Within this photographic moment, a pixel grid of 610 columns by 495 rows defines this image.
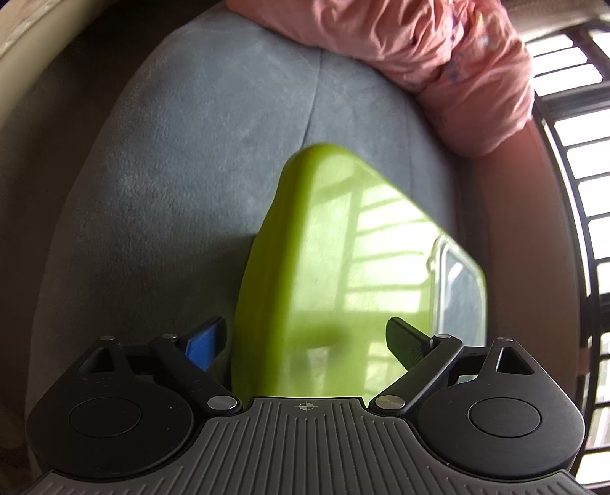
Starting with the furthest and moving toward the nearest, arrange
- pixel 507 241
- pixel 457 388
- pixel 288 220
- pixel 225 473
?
pixel 507 241 > pixel 288 220 > pixel 457 388 > pixel 225 473

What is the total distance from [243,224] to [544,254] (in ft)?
2.490

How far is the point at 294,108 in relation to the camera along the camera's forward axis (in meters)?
0.375

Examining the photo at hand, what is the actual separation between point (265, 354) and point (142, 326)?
0.145m

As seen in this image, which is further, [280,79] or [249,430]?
[280,79]

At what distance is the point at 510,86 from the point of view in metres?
0.477

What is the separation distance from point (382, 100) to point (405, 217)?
1.616ft

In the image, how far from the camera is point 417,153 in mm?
626

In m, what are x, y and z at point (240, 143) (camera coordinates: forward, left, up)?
(0.299, 0.073, 0.120)

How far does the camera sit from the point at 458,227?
71.9cm

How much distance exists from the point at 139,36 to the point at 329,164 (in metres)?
0.760

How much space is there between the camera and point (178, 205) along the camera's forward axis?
24.1cm

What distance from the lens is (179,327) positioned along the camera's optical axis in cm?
22.4

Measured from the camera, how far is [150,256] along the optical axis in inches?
8.56

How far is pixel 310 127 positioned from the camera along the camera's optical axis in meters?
0.391

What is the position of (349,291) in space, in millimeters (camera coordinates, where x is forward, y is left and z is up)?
(154, -24, -22)

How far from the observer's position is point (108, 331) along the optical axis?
18.2 centimetres

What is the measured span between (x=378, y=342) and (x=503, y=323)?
0.678m

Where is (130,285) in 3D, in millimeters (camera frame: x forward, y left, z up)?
(201, 143, -28)

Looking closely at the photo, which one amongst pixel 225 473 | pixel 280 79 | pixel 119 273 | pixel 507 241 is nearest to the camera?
pixel 225 473

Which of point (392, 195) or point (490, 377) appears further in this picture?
point (392, 195)

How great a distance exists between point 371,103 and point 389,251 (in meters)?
0.478

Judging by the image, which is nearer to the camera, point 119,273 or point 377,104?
point 119,273
